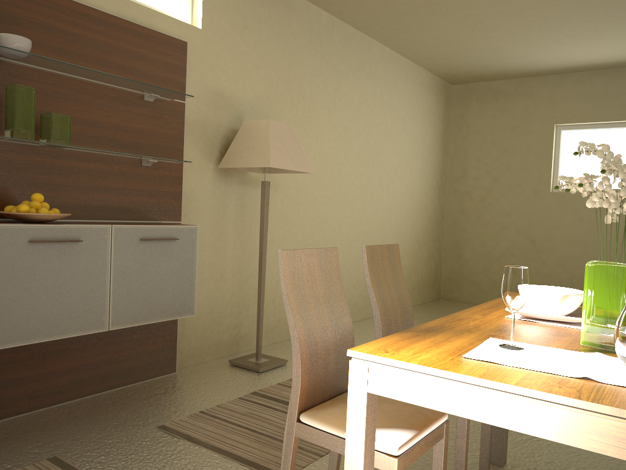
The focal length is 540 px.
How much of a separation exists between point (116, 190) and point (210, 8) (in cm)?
152

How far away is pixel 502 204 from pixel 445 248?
38.5 inches

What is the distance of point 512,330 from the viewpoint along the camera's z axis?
60.7 inches

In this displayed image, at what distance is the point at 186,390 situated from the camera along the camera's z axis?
340 centimetres

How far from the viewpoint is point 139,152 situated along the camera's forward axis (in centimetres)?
339

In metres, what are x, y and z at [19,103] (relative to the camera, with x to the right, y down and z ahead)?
(-1.40, -0.62, 2.58)

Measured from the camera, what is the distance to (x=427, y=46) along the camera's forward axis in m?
5.87

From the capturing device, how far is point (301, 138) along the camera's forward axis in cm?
481

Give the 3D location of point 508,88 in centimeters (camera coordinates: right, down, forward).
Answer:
(256, -192, 710)

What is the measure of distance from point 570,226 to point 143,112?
5.39 m

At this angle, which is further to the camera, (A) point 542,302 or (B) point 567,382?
(A) point 542,302

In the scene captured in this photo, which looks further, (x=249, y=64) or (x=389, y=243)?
(x=389, y=243)

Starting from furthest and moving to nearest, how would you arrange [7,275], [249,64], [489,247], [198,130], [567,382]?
1. [489,247]
2. [249,64]
3. [198,130]
4. [7,275]
5. [567,382]

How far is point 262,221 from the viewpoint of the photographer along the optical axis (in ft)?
13.0

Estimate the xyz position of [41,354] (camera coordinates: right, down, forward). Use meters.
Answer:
(-1.48, 0.65, 2.96)

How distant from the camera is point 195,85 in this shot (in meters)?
3.79

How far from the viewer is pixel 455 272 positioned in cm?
754

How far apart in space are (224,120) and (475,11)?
253cm

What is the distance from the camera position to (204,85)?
3849 millimetres

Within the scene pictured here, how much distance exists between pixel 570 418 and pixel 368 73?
500cm

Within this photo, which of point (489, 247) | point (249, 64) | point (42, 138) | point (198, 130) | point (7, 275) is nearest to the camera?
point (7, 275)

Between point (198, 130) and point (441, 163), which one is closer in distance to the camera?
point (198, 130)

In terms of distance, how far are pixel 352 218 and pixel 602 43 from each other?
3096 mm
